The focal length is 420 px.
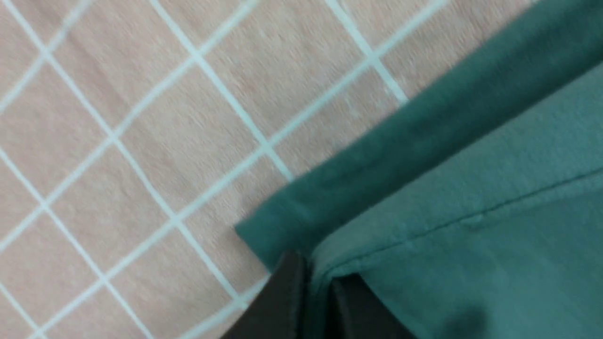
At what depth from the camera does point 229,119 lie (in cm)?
16.3

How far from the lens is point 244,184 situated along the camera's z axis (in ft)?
0.544

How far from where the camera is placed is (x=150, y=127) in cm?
16.9

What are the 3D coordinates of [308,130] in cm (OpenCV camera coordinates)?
(0.1, -1.6, 15.6)

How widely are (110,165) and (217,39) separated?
6.8 cm

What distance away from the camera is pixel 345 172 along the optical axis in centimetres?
16.0

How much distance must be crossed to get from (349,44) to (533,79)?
0.061m

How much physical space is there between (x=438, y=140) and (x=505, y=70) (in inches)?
1.20

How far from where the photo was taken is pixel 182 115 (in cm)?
16.6

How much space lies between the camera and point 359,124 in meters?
0.152

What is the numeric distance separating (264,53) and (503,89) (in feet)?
0.273

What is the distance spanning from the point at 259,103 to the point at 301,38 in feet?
0.092

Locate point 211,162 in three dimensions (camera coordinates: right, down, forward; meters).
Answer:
(-0.036, -0.005, 0.167)

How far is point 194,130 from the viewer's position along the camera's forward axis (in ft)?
0.546

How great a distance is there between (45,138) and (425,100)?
6.01 inches

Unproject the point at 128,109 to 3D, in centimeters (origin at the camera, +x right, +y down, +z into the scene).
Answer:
(-6.9, -2.6, 16.8)

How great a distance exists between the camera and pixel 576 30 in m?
0.131

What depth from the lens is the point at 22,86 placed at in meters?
0.174
